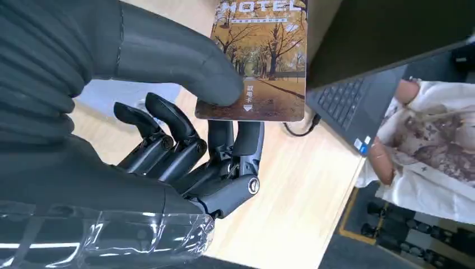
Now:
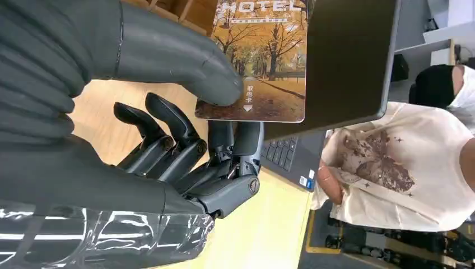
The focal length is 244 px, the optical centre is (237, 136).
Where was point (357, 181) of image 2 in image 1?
[413, 163]
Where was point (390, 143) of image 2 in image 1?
[462, 129]
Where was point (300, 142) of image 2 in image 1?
[363, 102]
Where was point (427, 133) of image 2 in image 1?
out of view
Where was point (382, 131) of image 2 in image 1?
[454, 116]
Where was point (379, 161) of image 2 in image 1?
[444, 146]
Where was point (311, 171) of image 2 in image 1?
[367, 137]
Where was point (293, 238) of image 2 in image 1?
[337, 196]
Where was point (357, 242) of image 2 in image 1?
[396, 237]
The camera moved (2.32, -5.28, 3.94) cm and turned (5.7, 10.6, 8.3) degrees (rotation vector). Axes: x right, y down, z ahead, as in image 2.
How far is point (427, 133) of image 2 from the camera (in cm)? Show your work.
Match in image 1: out of view, so can't triangulate
Estimated depth ≈ 70.9 cm
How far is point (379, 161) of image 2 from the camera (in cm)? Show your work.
Match in image 1: (444, 146)
Lens distortion: small
Corrected for the turn = (444, 146) rotated by (-5.7, -10.6, -8.3) degrees = (378, 144)
Parallax in y = 144 - 161 = -17 px
Pixels from centre = 144 - 136 = 8 px
Depth = (focal length * move down - pixels from centre * move ahead) / parallax = (244 * (-5.28) - 8 * 3.94) / (-17) = (-1288.32 - 31.52) / (-17) = -1319.84 / (-17) = 77.6 cm
